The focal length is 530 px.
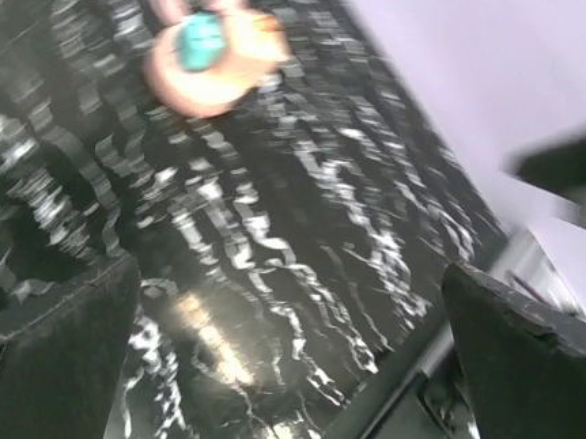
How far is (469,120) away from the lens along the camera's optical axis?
82.0cm

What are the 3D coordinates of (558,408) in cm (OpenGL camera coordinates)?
(4.4, -3.1, -8.7)

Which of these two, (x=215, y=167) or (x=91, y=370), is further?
(x=215, y=167)

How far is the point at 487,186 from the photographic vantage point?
0.842 metres

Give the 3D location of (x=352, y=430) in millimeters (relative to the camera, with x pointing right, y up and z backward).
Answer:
(59, -208, -527)

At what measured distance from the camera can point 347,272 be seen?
602 millimetres

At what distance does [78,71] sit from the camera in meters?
0.503

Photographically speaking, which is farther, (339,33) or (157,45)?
(339,33)

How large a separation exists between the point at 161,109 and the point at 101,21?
0.112 m

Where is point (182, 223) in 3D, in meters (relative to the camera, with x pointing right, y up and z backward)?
(-0.104, -0.004, -0.505)

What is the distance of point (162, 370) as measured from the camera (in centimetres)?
44.2

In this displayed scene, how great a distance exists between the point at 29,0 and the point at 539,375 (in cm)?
55.8

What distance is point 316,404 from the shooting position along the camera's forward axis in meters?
0.514

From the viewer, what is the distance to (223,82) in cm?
55.6

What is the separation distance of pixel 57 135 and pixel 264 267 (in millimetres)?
229

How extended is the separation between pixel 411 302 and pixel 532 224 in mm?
323

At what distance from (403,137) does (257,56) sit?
1.020ft

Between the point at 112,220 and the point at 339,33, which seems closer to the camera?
the point at 112,220

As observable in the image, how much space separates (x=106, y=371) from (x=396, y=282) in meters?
0.544

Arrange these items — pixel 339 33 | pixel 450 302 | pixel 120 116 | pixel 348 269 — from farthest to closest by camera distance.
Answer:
pixel 339 33 → pixel 348 269 → pixel 120 116 → pixel 450 302

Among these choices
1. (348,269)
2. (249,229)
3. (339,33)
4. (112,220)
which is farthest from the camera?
(339,33)

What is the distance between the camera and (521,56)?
0.736 metres

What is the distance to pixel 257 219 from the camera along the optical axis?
55.8 cm
